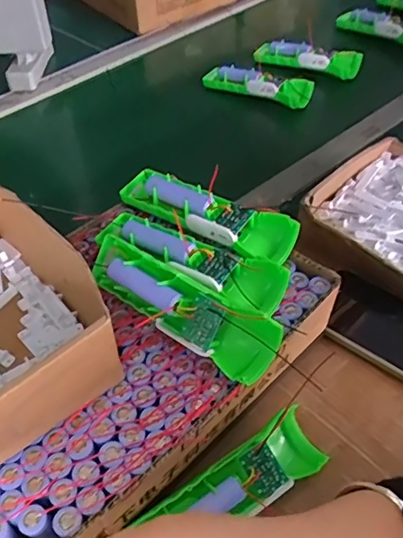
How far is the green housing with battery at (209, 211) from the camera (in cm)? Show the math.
Edge pixels: (123, 186), (294, 246)
Actual size ≈ 16.0 cm
Size in pixels = √((294 - 123)² + (246 - 186)²) = 181 px
Focal length ≈ 520 px
Depth = focal length · actual size / size in pixels = 520 · 16.0 / 181 = 46.0 cm
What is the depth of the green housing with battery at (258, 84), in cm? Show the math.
Edge pixels: (205, 75), (311, 97)
Actual size ≈ 16.2 cm
Size in pixels = √((311 - 205)² + (97 - 75)²) = 108 px
Depth = focal length · actual size / size in pixels = 520 · 16.2 / 108 = 78.0 cm
